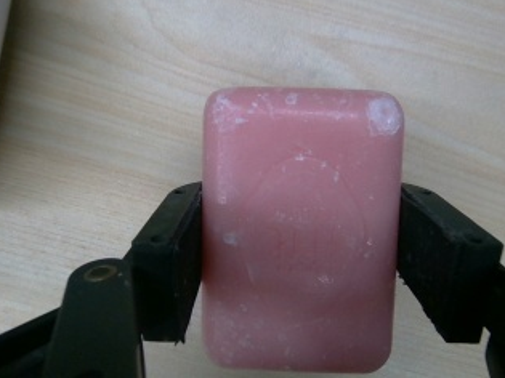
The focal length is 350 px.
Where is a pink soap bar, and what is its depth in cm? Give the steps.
Pixel: (303, 143)
Endpoints: (204, 227), (397, 232)
Size in pixels = sqrt((397 - 204)^2 + (232 - 227)^2) = 193 px
Real size ≈ 4.7 cm
Depth = focal length * real size / size in pixels = 350 * 4.7 / 193 = 8.5 cm
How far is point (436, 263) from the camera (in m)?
0.075
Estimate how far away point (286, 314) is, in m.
0.084
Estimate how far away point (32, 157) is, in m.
0.139
